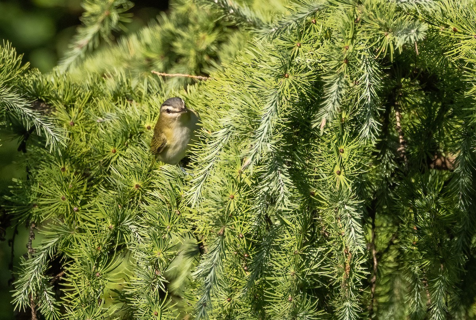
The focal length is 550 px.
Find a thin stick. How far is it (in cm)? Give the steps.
Pixel: (181, 75)
Opposite edges: (152, 72), (210, 78)
Size in pixels = sqrt((210 - 152)^2 + (78 - 72)^2) = 58 px
Real size: about 8.9 cm
Distance from the camera = focal length * real size / size in pixels = 550 * 8.9 / 58 = 84.4 cm
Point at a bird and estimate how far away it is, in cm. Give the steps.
Pixel: (174, 132)
Opposite edges: (167, 163), (181, 99)
Size in pixels = sqrt((181 - 167)^2 + (163 - 99)^2) = 66 px
Real size: about 10.1 cm
Distance from the camera = focal length * real size / size in pixels = 550 * 10.1 / 66 = 84.2 cm
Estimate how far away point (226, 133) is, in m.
0.599
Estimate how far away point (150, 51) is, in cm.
101.8
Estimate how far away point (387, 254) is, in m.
0.643
